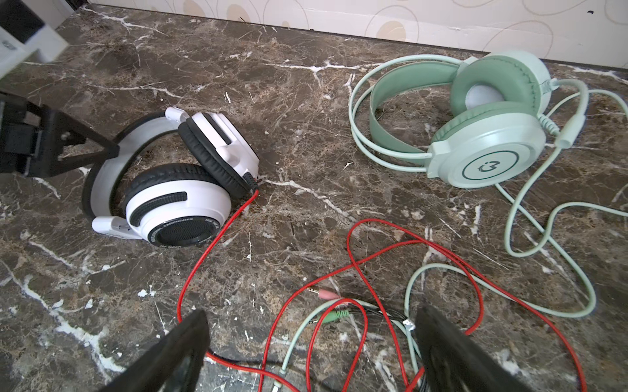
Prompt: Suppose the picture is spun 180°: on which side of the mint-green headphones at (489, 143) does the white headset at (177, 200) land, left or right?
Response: Right.

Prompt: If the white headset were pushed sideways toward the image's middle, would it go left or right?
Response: Right.

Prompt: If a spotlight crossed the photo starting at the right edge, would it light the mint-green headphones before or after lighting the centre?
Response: Before.

